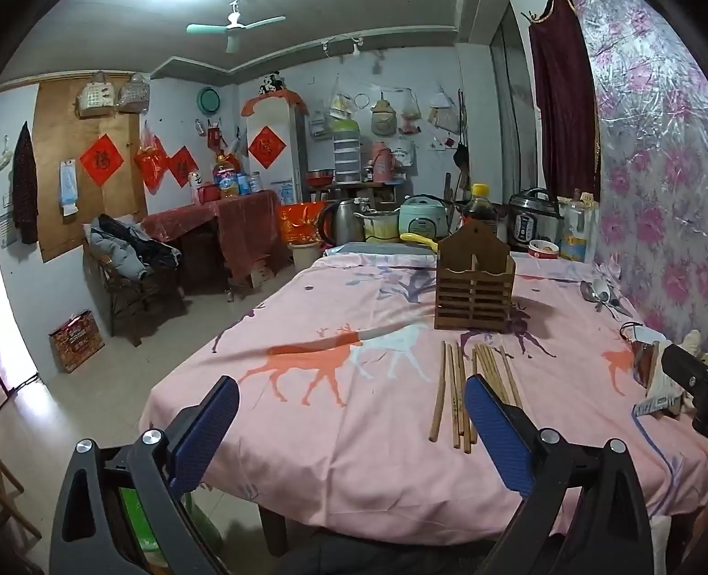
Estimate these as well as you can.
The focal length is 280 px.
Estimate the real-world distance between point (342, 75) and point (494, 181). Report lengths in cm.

About 187.7 cm apart.

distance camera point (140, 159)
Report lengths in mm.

1760 mm, roughly.

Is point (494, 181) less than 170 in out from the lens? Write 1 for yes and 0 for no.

1

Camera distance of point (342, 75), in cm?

The camera is 232.0 cm from point (342, 75).

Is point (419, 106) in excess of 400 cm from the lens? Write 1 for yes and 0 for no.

0

